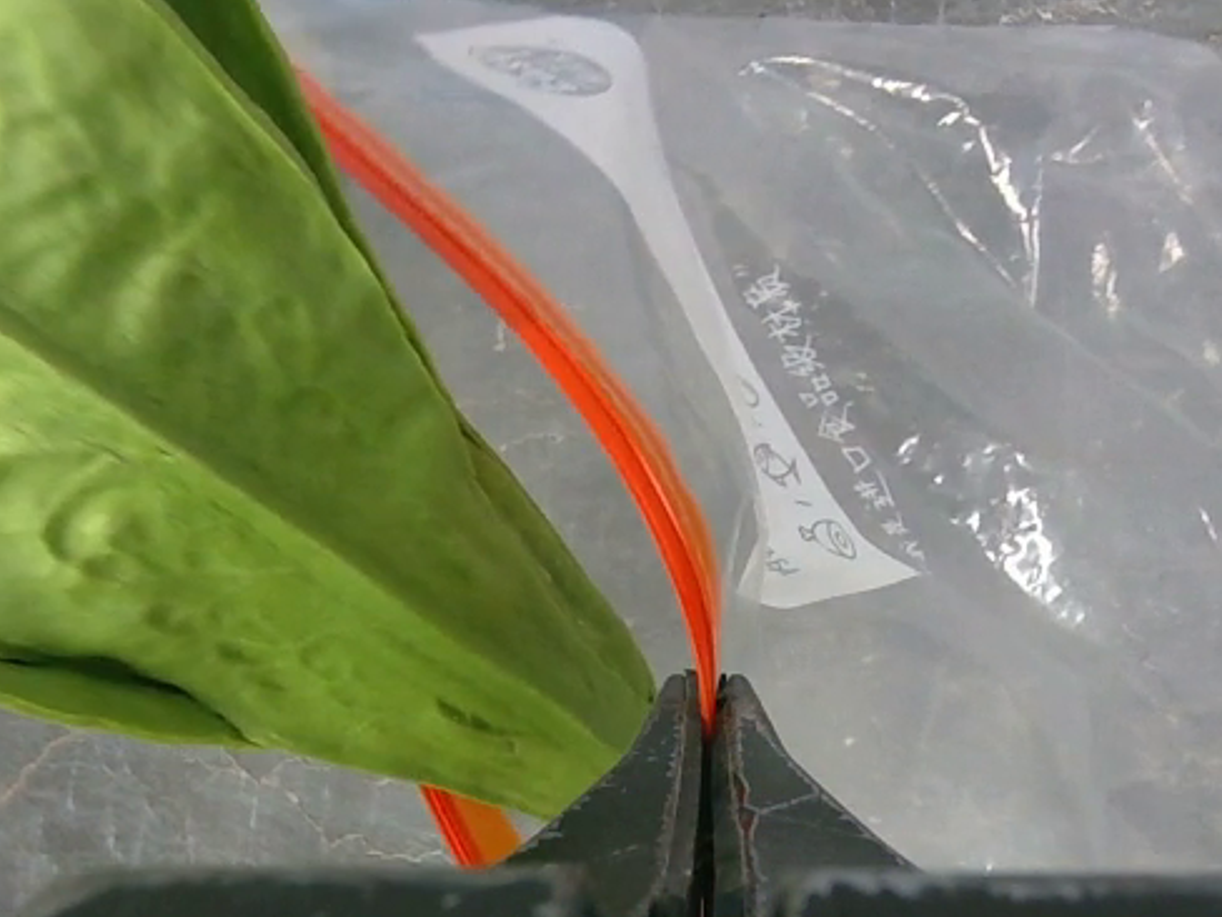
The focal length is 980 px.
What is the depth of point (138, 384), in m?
0.095
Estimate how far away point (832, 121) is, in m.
0.341
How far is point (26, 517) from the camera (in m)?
0.096
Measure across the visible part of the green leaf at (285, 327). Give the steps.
Real span ≈ 8.3 cm
Opposite edges: (285, 73), (285, 747)
Span in the image = 747 - 73 = 674 px
